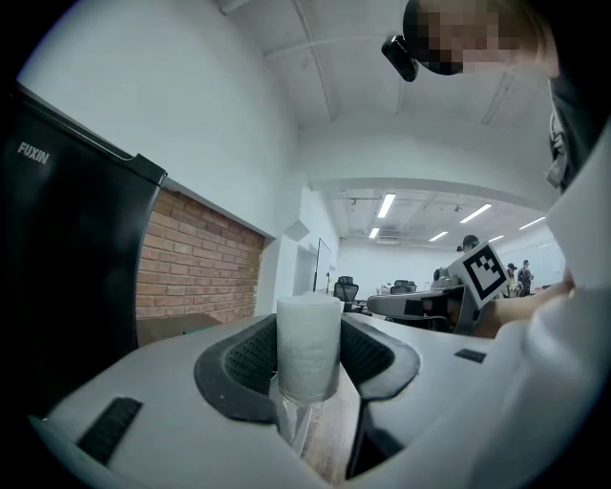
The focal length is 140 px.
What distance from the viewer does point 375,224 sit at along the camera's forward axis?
15.542ft

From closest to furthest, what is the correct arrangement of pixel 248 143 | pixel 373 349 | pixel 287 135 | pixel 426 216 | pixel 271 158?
pixel 373 349 → pixel 248 143 → pixel 271 158 → pixel 287 135 → pixel 426 216

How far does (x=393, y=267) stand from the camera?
4489mm

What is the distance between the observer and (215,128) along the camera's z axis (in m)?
0.629

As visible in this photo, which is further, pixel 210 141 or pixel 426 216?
pixel 426 216

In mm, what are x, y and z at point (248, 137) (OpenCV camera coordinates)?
(-442, -815, 909)

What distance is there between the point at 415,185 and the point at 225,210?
186.4cm

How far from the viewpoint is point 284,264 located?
1.469 meters

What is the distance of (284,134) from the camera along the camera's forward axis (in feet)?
4.614

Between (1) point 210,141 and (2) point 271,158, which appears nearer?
(1) point 210,141

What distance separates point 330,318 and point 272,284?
1.318 meters

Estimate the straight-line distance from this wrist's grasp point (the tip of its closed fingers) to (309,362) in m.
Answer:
0.040

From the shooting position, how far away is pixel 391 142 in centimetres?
137.5

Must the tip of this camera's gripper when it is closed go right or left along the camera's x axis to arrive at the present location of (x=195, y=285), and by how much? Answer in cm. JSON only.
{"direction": "left", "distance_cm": 69.3}

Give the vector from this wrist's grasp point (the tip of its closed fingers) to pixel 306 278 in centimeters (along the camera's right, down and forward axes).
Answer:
(-0.4, 52.2, 222.4)

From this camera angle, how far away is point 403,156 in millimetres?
1305

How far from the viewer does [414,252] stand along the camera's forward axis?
14.464ft

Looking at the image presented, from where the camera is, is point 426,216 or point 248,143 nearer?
point 248,143

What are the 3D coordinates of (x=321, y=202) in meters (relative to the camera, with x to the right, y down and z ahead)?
(0.315, -0.882, 3.038)

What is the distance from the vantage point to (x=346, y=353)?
8.8 cm

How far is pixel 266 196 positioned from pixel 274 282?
0.795 meters

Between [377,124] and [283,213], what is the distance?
1750 millimetres

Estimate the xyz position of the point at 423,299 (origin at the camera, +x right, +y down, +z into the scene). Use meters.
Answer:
(0.144, 0.069, 0.143)

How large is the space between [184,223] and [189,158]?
36.0cm

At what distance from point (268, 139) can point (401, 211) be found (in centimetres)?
394.7

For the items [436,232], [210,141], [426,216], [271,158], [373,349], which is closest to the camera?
[373,349]

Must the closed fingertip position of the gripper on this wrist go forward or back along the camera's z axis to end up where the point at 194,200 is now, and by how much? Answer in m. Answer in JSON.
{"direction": "forward", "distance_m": 0.608}
